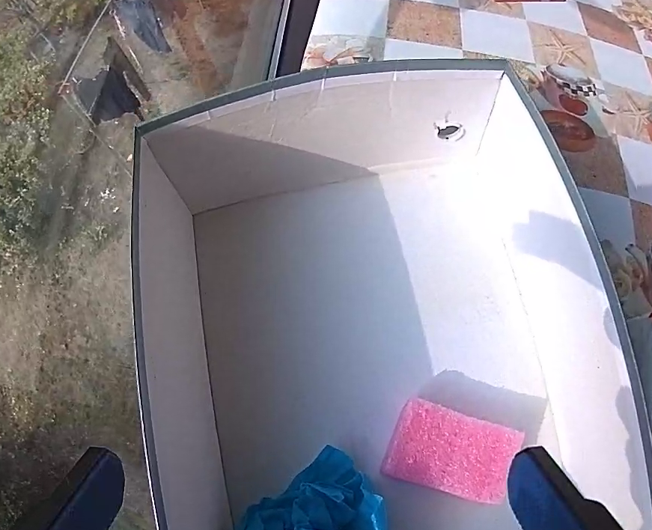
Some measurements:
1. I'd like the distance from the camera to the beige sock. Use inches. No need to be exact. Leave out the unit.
No beige sock visible
2. Give the pixel coordinates of the white open box.
364,110
3. Tell me the distance from the viewpoint to the spot at 459,38. Use inches. No need to be exact. Leave out the unit.
14
4. Report the depth value at the spot at 632,175. Use inches. No need to be exact. Leave out the unit.
12
5. What's the distance to the pink sponge from the camera position? Use inches. No need to be exact. Leave out the unit.
9
